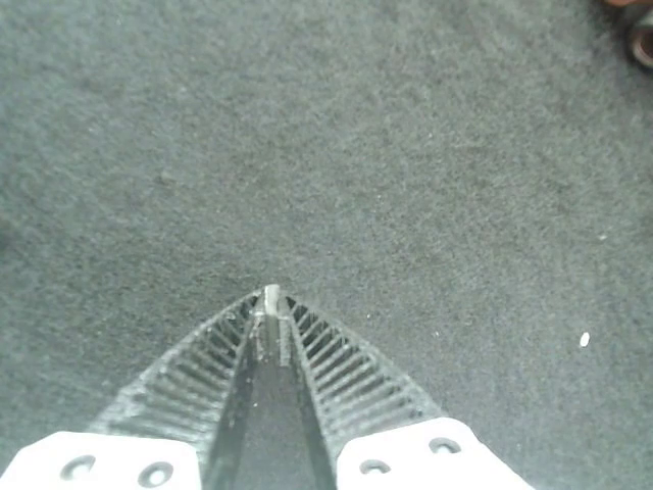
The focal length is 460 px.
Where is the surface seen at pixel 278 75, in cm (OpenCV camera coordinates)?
(-1.1, -4.6, 13.2)

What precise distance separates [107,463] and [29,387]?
6.4cm

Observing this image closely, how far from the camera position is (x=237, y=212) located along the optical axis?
0.135m

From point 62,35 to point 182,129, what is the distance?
0.035 metres

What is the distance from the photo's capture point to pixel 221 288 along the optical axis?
13.6 cm

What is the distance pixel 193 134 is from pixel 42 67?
3.9 centimetres

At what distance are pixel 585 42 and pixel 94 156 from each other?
138 mm

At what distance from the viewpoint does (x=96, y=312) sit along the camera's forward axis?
13.2cm

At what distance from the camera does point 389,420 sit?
100 mm

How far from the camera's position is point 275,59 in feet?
0.421

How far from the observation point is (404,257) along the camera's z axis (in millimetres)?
142

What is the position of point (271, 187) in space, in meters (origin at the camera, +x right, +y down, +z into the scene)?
(-0.013, -0.015, 0.136)

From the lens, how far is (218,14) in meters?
0.122

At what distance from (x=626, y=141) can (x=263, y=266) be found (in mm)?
108

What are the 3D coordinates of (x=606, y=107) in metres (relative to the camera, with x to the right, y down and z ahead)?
(0.080, -0.036, 0.128)

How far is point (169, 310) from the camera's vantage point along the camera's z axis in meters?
0.134

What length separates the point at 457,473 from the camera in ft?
0.280

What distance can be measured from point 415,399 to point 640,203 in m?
0.087
